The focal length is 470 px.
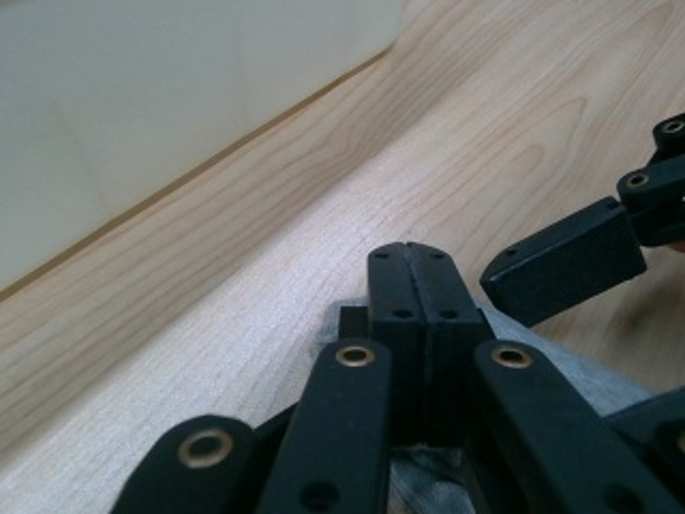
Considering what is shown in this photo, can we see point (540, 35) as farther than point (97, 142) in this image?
Yes

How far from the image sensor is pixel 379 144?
7.27 inches

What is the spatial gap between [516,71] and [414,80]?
0.05 meters

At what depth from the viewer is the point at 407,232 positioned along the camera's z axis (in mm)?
157

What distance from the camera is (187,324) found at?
13.2 cm

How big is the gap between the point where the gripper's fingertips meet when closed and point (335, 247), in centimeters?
4.3

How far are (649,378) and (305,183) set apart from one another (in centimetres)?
12.5

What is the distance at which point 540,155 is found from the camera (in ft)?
0.61

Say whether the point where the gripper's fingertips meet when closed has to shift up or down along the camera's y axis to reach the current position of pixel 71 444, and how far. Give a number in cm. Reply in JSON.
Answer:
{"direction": "down", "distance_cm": 3.7}

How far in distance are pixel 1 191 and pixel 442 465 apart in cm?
11.9

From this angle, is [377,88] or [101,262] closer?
[101,262]

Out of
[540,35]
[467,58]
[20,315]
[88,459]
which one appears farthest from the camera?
[540,35]

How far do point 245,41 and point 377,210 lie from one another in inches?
2.70

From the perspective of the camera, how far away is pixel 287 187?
167mm

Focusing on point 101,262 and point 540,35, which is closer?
point 101,262

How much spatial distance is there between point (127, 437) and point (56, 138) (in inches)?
2.96

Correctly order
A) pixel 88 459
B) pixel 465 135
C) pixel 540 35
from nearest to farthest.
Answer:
pixel 88 459, pixel 465 135, pixel 540 35

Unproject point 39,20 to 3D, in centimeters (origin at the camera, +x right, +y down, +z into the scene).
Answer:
(-6.3, -4.9, 9.8)

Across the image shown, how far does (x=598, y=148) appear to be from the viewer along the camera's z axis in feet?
0.63

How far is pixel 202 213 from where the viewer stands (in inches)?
6.21

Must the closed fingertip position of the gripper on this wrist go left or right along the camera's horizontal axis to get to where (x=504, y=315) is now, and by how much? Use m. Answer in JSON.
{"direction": "right", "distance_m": 0.029}

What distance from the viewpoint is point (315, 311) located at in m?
0.14

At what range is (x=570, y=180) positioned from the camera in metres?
0.18

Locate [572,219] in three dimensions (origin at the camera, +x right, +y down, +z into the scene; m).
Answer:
(0.064, -0.011, 0.127)

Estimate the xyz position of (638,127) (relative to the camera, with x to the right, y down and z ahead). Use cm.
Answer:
(13.3, -5.8, 20.3)

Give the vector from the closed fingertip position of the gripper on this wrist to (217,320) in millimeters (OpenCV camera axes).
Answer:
(-49, 10, 21)

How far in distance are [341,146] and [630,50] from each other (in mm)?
184
